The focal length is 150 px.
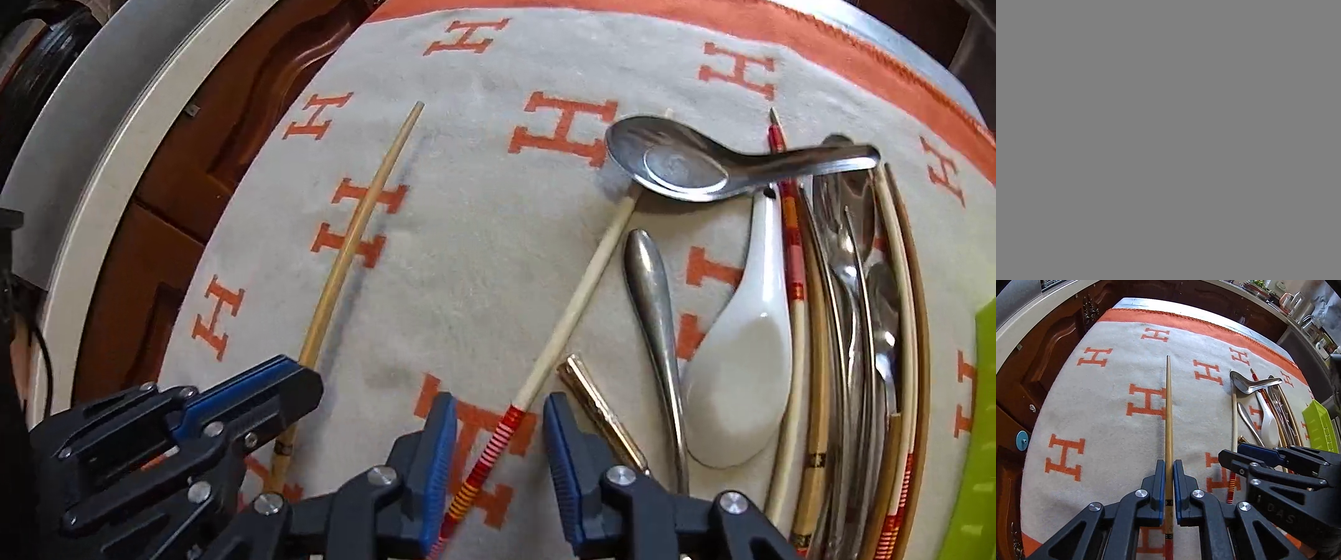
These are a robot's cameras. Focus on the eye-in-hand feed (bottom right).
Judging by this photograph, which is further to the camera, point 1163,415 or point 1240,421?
point 1240,421

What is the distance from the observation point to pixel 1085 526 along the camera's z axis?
0.050 metres

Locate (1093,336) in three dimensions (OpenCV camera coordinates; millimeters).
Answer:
(-132, -149, 212)

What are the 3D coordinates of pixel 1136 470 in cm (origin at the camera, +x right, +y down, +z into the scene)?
(-3.1, 4.8, 13.5)

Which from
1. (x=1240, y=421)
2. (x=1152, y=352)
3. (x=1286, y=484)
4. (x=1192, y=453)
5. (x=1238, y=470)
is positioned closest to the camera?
(x=1286, y=484)

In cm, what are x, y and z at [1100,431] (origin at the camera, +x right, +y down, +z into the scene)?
(-7.1, 1.1, 14.5)

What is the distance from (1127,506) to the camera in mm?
65

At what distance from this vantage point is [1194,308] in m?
0.364

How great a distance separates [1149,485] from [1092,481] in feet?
0.231

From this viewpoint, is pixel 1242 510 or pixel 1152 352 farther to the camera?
pixel 1152 352

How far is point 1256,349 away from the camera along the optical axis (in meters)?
0.316

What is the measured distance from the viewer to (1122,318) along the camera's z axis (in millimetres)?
256

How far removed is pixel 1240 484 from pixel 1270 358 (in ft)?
1.176

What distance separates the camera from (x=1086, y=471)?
0.123 m

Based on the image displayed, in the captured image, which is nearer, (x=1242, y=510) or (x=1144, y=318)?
(x=1242, y=510)

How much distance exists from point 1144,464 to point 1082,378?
137 mm

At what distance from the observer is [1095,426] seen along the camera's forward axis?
0.146 m

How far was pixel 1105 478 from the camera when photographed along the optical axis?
0.125 metres

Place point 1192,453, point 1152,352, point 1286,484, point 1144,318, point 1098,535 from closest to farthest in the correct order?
point 1098,535, point 1286,484, point 1192,453, point 1152,352, point 1144,318

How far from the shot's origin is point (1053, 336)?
8.75 inches

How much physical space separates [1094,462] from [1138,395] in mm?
90

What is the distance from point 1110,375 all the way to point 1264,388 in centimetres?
25.2

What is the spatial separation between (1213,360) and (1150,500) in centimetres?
23.7
